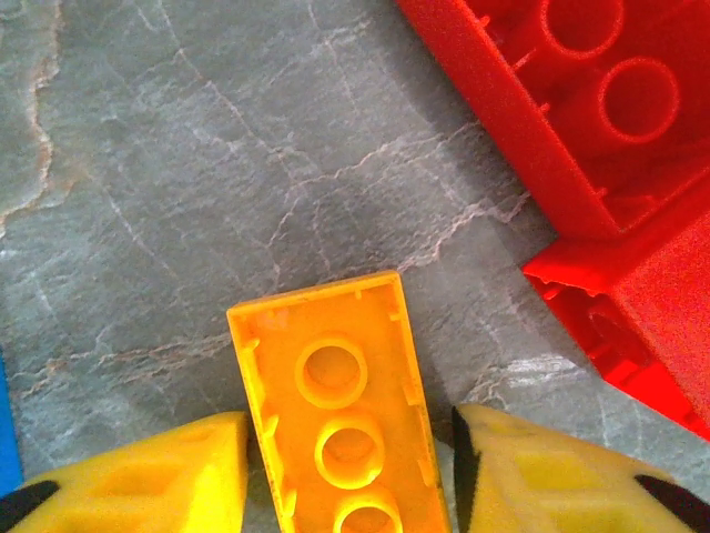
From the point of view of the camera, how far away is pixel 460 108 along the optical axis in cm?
8.9

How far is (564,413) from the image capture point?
0.308ft

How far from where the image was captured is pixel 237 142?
0.089 m

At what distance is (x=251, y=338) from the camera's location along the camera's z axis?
0.083 meters

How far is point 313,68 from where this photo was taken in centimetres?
8.8

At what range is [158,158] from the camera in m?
0.089

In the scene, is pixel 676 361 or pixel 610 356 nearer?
pixel 676 361

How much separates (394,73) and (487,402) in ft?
0.234

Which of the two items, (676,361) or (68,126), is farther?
(68,126)

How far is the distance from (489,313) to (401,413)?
0.028 metres

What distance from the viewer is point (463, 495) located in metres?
0.088

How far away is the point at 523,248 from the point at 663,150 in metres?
0.029

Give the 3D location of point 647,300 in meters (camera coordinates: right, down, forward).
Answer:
(0.043, 0.005, 0.062)

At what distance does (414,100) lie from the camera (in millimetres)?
88

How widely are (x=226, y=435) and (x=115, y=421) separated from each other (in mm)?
32

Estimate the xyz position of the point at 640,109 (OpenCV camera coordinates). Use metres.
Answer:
(0.048, -0.026, 0.071)

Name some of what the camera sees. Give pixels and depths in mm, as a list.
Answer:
- orange brick (338, 421): 82 mm
